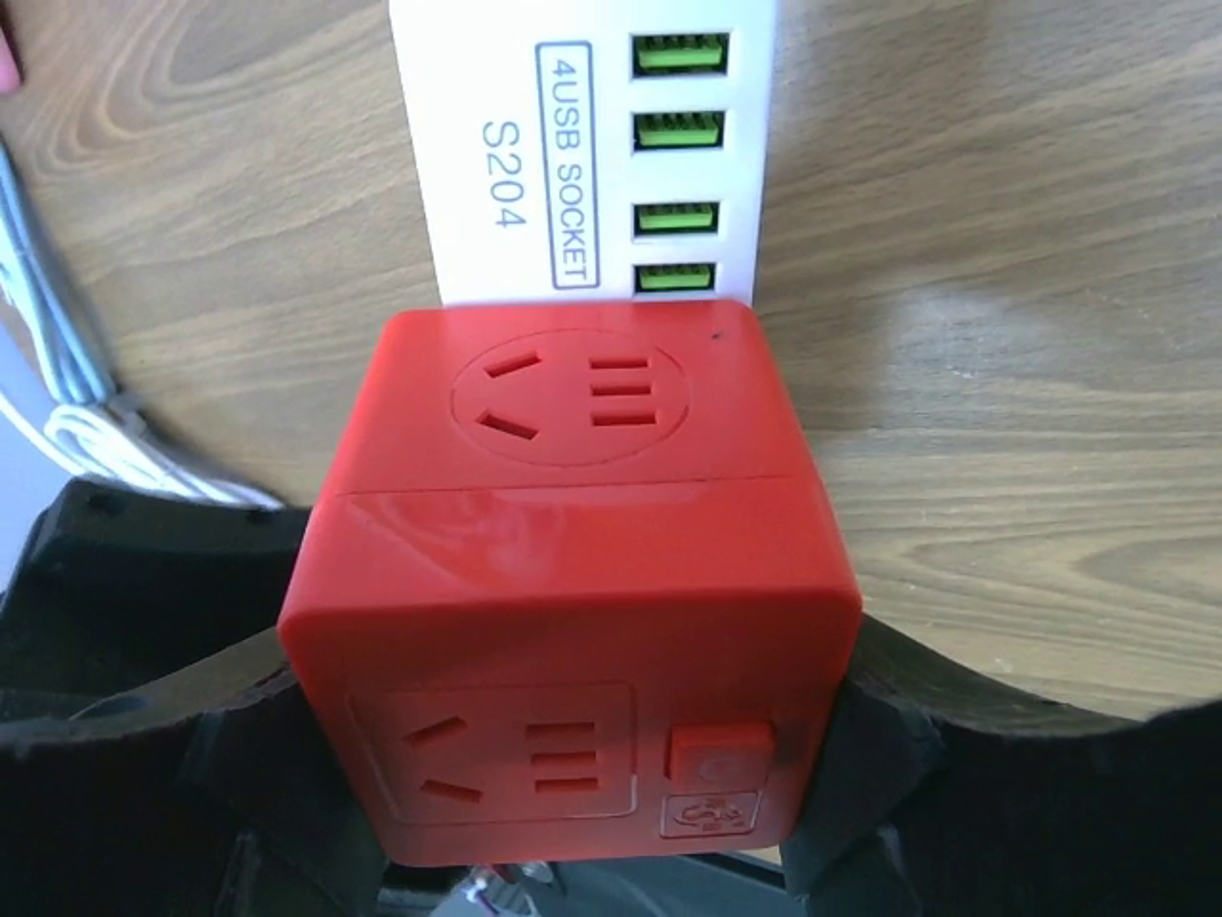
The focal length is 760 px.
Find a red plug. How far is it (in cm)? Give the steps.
Pixel: (569, 619)
Edge pixels: (289, 593), (848, 569)
Span in pixels = √((848 - 289)² + (593 - 569)²) = 560 px
Real span ≈ 5.8 cm
Depth = focal length · real span / span in pixels = 760 · 5.8 / 560 = 7.9 cm
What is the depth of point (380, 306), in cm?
29.6
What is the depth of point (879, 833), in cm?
7.3
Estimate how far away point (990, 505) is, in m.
0.209
